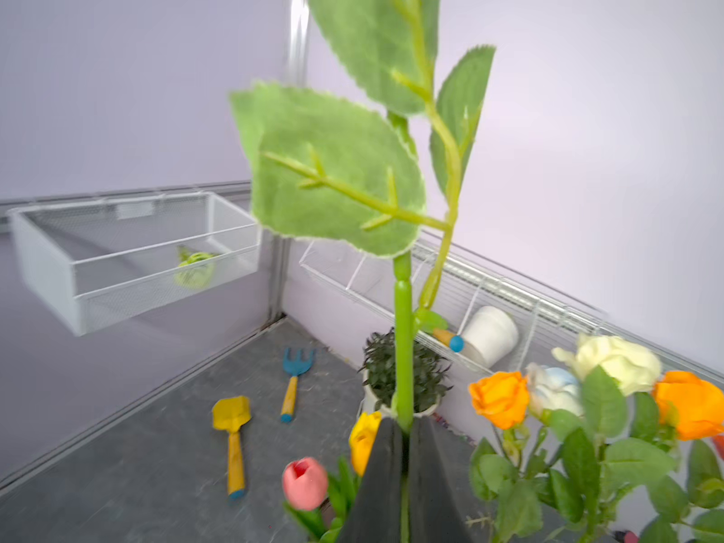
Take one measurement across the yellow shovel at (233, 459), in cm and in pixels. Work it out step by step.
True size ~ 19.3 cm
Opposite edges: (230, 398), (235, 498)
Apparent size = sqrt((235 - 230)**2 + (498 - 398)**2) = 100 px
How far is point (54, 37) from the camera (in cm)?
37.3
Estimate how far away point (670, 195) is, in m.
0.46
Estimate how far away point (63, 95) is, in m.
0.40
